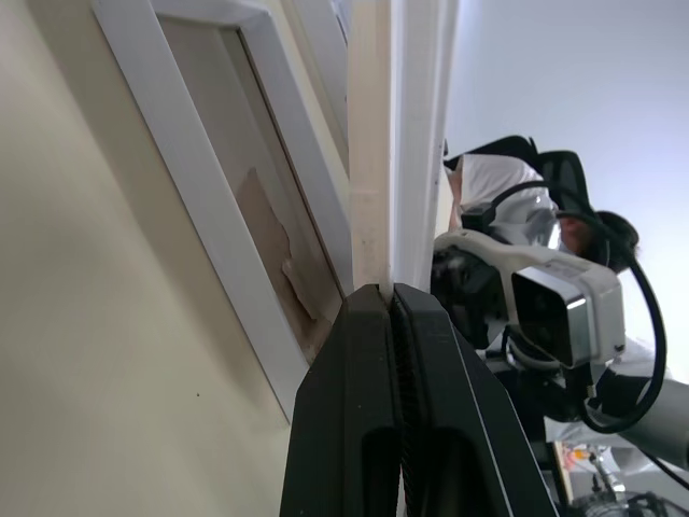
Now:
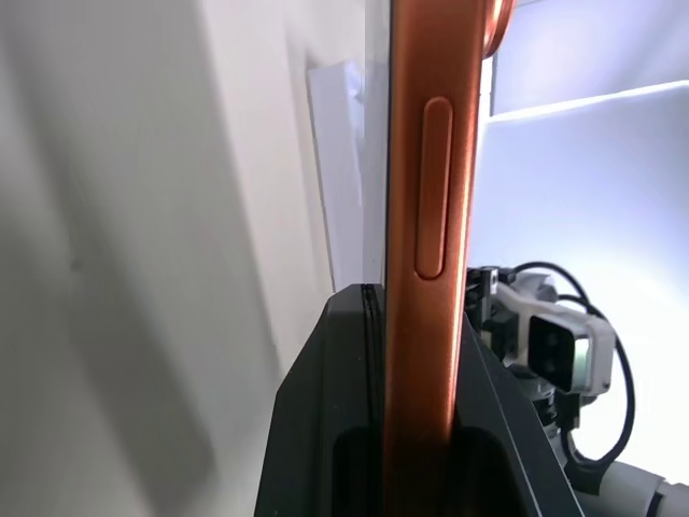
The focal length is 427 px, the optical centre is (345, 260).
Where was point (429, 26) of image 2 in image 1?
moved
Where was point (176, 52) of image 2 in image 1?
out of view
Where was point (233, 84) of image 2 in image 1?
out of view
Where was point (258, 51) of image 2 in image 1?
out of view
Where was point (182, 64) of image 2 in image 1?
out of view
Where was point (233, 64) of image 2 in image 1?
out of view
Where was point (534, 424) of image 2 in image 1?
on the gripper
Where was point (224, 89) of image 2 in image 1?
out of view
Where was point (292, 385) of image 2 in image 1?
on the gripper
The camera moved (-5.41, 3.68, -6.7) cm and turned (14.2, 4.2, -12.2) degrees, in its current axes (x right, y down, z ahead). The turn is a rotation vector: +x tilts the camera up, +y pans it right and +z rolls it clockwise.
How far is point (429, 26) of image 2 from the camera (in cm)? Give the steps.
Same point in image 1: it moved, so can't triangulate
Depth by eye ≈ 5.3 cm
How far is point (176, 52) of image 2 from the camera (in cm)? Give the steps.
Same point in image 1: out of view, so can't triangulate
Depth by eye ≈ 13.4 cm
